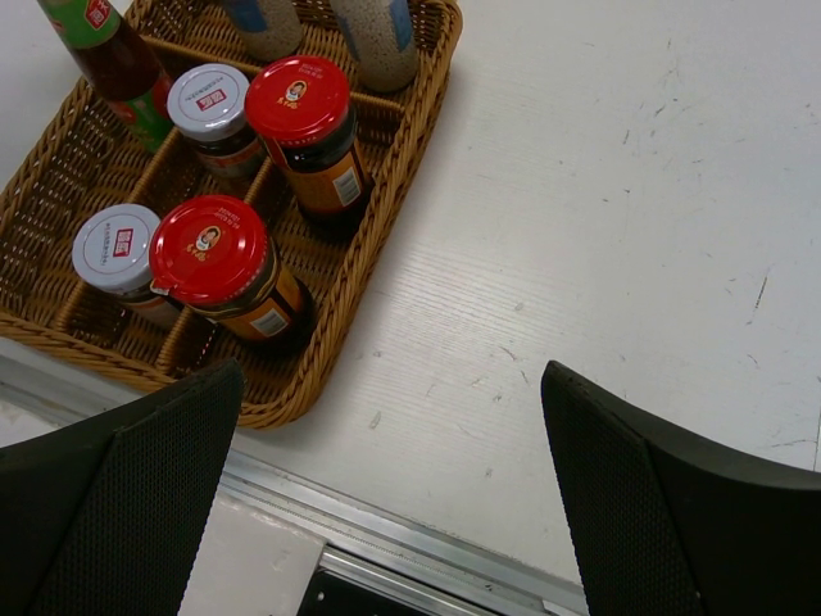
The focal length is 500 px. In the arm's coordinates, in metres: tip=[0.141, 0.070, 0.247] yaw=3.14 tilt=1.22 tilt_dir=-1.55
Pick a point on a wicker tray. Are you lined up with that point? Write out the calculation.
Wicker tray: at (86, 166)
Going straight down, the gripper lands at: (421, 441)
Offset right in the image ≈ -0.296 m
Offset up in the image ≈ 0.235 m
Image right, in the arm's axes = (cos(yaw), sin(yaw)) = (cos(3.14), sin(3.14)) = (-1.000, 0.002)
Image up, in the arm's axes = (-sin(yaw), cos(yaw)) = (-0.002, -1.000)
Move = offset right · image right + offset up · image up = -0.296 · (-1.000, 0.002) + 0.235 · (-0.002, -1.000) = (0.296, -0.236) m
Target = tip + move = (0.141, 0.070) + (0.296, -0.236) = (0.437, -0.166) m
Distance to move = √(0.296² + (-0.236)²) = 0.379 m
Lined up (within 0.02 m)? 0.379 ≥ 0.02, so no
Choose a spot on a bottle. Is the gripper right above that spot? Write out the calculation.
Bottle: at (118, 63)
Going straight down, the gripper lands at: (421, 441)
Offset right in the image ≈ -0.211 m
Offset up in the image ≈ 0.252 m
Image right, in the arm's axes = (cos(yaw), sin(yaw)) = (cos(3.14), sin(3.14)) = (-1.000, 0.002)
Image up, in the arm's axes = (-sin(yaw), cos(yaw)) = (-0.002, -1.000)
Move = offset right · image right + offset up · image up = -0.211 · (-1.000, 0.002) + 0.252 · (-0.002, -1.000) = (0.210, -0.252) m
Target = tip + move = (0.141, 0.070) + (0.210, -0.252) = (0.351, -0.182) m
Distance to move = √(0.210² + (-0.252)²) = 0.328 m
Lined up (within 0.02 m)? 0.328 ≥ 0.02, so no
